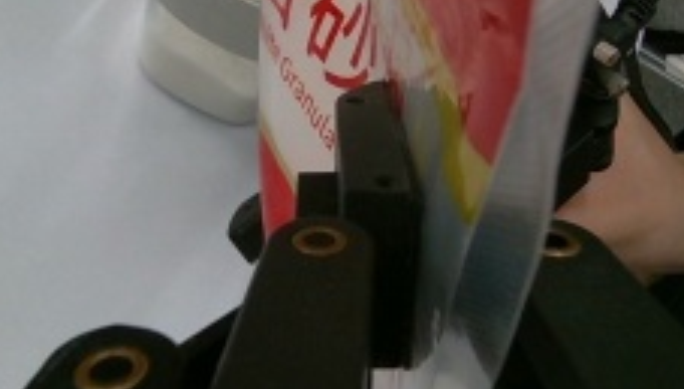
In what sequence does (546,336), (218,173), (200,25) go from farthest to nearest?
(218,173)
(200,25)
(546,336)

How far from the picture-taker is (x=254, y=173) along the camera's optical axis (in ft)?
1.048

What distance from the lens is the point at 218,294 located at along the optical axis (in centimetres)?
29.7

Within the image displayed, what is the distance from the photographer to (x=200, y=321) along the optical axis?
0.290m

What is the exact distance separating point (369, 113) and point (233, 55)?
16.5 centimetres

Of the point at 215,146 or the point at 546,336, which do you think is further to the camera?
the point at 215,146

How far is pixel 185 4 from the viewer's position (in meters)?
0.243

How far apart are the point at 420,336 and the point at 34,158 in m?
0.248

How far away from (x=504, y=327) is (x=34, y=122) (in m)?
0.273

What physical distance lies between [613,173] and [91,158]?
0.229 meters

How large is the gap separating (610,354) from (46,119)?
0.286 m

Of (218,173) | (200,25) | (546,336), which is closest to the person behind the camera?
(546,336)

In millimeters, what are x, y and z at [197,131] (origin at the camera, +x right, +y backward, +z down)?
(-70, -316, -31)

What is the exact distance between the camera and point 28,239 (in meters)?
0.276

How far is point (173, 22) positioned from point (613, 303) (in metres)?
0.228

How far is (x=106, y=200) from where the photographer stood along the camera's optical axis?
29.2cm

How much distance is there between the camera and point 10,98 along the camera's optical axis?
0.952 feet

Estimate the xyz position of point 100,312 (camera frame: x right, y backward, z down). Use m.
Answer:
(-0.101, -0.278, 0.049)

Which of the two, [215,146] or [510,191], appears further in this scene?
[215,146]

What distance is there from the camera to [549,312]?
66mm

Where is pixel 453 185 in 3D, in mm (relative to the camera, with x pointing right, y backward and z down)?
(13, -77, -1)

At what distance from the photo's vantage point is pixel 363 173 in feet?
0.291
